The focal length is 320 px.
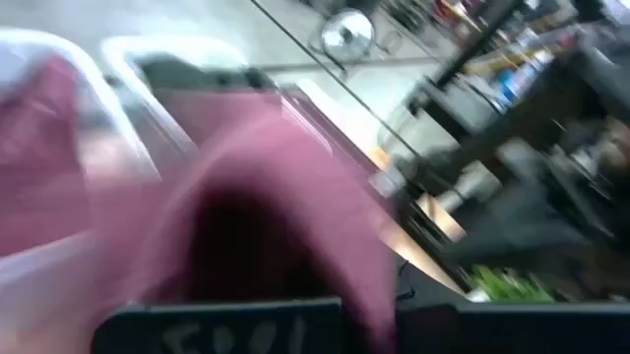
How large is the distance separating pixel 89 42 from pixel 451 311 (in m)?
2.43

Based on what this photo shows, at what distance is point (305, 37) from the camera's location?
3.33 meters

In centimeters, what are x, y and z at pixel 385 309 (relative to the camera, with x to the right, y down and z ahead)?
(1.4, 2.6, 6.4)

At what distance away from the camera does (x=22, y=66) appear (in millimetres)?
324

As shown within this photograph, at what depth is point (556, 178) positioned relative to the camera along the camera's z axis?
0.19 meters

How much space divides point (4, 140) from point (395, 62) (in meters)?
4.20

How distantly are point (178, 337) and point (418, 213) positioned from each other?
2.074 ft

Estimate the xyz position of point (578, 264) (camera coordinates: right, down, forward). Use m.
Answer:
(0.141, 0.045, 0.170)

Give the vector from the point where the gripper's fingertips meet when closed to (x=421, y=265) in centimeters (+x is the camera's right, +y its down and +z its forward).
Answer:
(18.3, 14.0, 48.1)

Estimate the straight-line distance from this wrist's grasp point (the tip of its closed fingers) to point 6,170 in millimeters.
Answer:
313

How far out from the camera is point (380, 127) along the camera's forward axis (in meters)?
2.91

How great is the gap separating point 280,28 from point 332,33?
552 mm

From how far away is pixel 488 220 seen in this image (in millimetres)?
196

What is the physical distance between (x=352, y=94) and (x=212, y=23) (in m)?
1.38

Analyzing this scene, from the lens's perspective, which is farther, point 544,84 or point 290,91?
point 290,91

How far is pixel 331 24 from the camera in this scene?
3.08 metres

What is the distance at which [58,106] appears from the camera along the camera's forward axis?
0.975 feet

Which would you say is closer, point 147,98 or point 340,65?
point 147,98

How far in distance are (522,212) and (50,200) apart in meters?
0.39

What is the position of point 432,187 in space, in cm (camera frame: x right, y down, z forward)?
(20.8, 1.3, 57.5)

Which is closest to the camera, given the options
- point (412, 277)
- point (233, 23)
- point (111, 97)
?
point (412, 277)

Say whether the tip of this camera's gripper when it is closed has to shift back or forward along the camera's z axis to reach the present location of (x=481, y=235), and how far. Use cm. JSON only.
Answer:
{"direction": "forward", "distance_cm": 8.2}

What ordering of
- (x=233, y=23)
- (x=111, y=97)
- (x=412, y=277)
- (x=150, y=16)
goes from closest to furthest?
(x=412, y=277) → (x=111, y=97) → (x=150, y=16) → (x=233, y=23)

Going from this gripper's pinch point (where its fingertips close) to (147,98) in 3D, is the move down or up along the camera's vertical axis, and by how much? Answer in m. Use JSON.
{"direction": "up", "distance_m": 0.105}

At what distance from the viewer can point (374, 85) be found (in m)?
3.35

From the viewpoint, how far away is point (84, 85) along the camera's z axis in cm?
32.3
